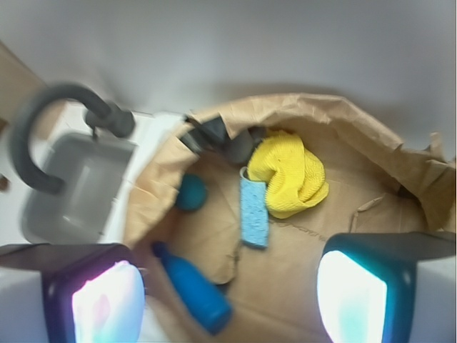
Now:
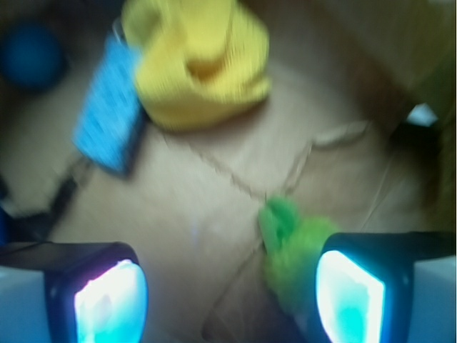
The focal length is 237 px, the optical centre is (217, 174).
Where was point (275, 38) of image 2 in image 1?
[320, 156]
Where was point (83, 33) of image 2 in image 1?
[209, 172]
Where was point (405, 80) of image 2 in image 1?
[395, 177]
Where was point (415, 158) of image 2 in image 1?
[414, 203]
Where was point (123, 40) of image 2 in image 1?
[248, 180]
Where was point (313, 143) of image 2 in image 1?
[358, 210]
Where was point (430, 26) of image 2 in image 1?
[400, 162]
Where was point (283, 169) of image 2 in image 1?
[345, 226]
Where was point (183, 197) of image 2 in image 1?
[296, 253]
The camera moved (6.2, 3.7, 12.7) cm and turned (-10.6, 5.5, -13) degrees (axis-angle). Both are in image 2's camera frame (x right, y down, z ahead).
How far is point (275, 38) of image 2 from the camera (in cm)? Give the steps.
In image 1: (320, 156)
Lens distortion: small
With the camera's turn undone = (320, 156) rotated by (10.6, -5.5, 13) degrees = (302, 134)
Parallax in y = 134 - 38 = 96 px
Pixels from centre = 134 - 174 = -40 px
Depth = (focal length * move down - pixels from centre * move ahead) / parallax = (237 * 3.7 - (-40) * 12.7) / 96 = (876.9 - (-508)) / 96 = 1384.9 / 96 = 14.4 cm
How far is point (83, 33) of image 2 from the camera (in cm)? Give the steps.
In image 1: (209, 172)
Lens distortion: too large to triangulate
Depth: about 15.4 cm
